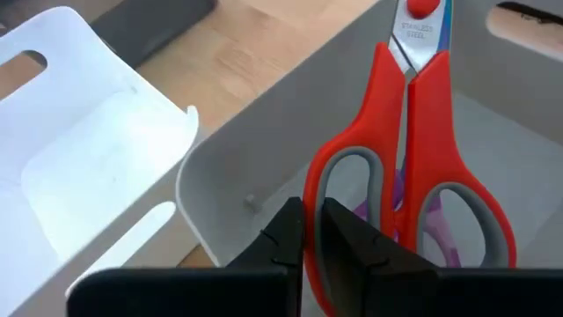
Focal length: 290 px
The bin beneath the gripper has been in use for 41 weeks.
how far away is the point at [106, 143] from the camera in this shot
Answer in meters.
0.243 metres.
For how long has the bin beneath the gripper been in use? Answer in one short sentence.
It has been in use for 41 weeks.
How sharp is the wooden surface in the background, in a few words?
Soft and slightly blurry
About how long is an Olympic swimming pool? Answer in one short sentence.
An Olympic swimming pool is 50 metres long.
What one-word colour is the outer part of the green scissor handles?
Red
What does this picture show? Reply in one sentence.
A black gripper holds a pair of red-handled scissors over a pale grey bin with something purple in it, next to a white bin on a wooden surface.
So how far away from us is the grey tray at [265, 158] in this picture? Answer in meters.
0.165 metres.
